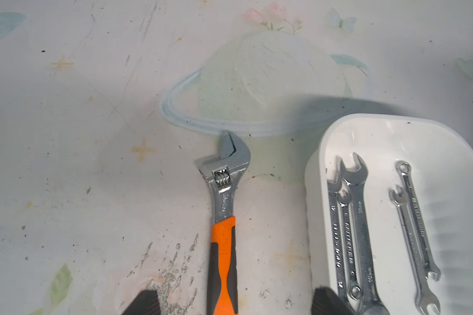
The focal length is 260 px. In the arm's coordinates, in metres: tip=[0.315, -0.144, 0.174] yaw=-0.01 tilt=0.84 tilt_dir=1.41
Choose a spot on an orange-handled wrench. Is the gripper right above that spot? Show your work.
Orange-handled wrench: pixel (223, 257)
Spot straight below the gripper: (207, 264)
Offset right in the image ≈ 0.014 m
Offset up in the image ≈ 0.005 m
Image right, in the arm's axes = (cos(yaw), sin(yaw)) = (cos(-0.01), sin(-0.01)) = (1.000, -0.010)
Image up, in the arm's axes = (-sin(yaw), cos(yaw)) = (0.010, 1.000)
Move = offset right * image right + offset up * image up = 0.014 * (1.000, -0.010) + 0.005 * (0.010, 1.000) = (0.014, 0.005) m
Goal = tip + move = (0.315, -0.144) + (0.014, 0.005) = (0.329, -0.139) m
Length of the move = sqrt(0.014^2 + 0.005^2) = 0.015 m
Lined up (within 0.02 m)? 0.015 < 0.02, so yes
